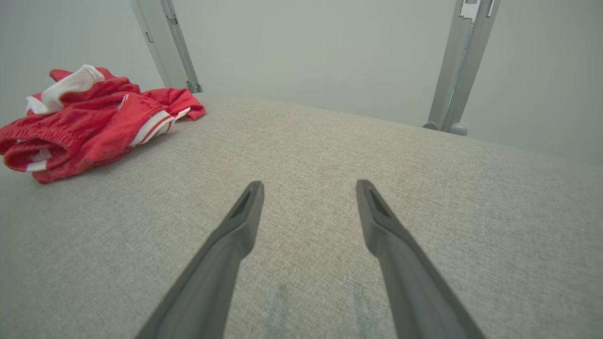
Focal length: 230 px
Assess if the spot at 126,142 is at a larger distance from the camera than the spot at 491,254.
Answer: Yes
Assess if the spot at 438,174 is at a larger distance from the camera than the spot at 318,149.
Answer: No
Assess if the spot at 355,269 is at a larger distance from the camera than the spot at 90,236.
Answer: No
